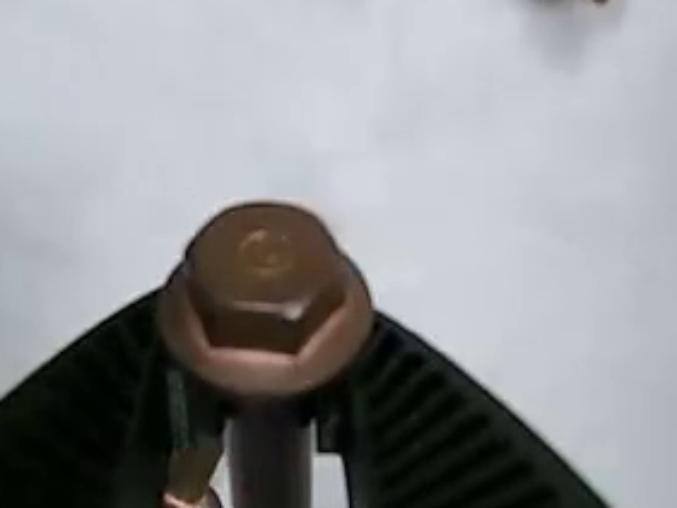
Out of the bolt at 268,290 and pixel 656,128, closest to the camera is the bolt at 268,290.
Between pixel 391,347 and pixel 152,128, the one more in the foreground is pixel 391,347.
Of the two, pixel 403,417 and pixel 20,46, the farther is pixel 20,46.
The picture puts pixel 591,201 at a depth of 0.21 meters.
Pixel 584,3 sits 0.20 meters from the camera.
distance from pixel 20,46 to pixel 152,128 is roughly 0.03 meters
